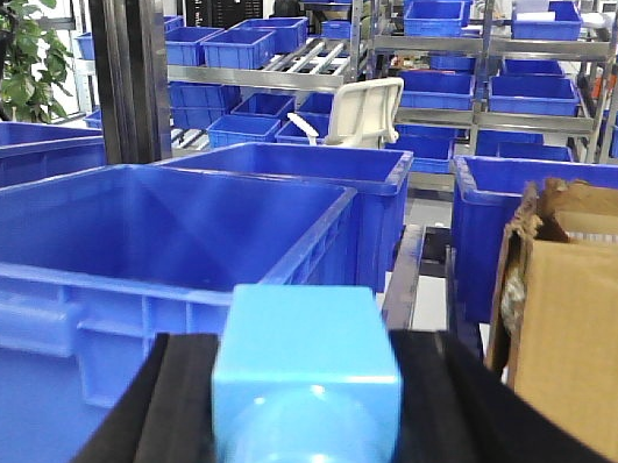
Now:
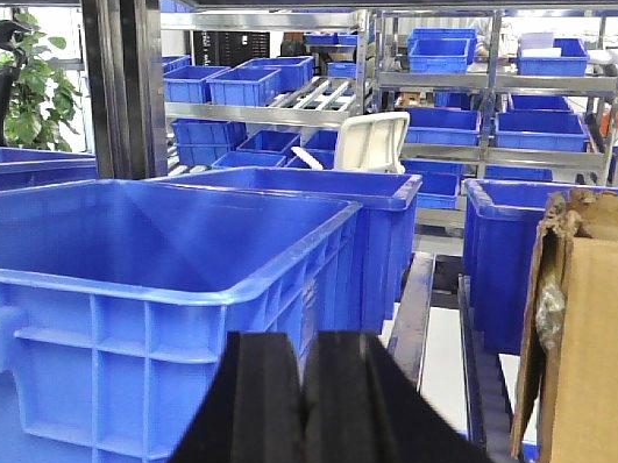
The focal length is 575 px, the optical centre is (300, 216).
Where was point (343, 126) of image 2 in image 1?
[338, 92]
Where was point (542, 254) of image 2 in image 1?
[508, 251]
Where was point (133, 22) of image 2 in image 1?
[136, 5]
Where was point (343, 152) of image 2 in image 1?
[338, 119]
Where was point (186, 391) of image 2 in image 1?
hidden
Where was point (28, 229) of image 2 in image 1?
[54, 216]
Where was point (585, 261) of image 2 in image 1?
[542, 260]
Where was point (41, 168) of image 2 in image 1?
[52, 147]
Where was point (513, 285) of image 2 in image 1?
[492, 262]
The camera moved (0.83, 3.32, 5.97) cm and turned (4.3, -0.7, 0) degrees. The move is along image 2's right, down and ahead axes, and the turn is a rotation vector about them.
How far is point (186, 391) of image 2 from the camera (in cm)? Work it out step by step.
Same point in image 1: hidden, so can't triangulate
Estimated depth ~ 26.4 cm
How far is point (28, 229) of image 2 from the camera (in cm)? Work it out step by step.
Same point in image 1: (54, 216)
Lens distortion: small
With the camera's turn undone = (54, 216) rotated by (-4.3, 0.7, 0) degrees = (62, 259)
Disparity in x = 62 - 28 = 34 px
Pixels from centre = 62 - 300 = -238 px
Depth = (focal length * move right - pixels from centre * move ahead) / disparity = (575 * 0.83 - (-238) * 5.97) / 34 = (477.25 - (-1420.86)) / 34 = 1898.11 / 34 = 55.8 cm
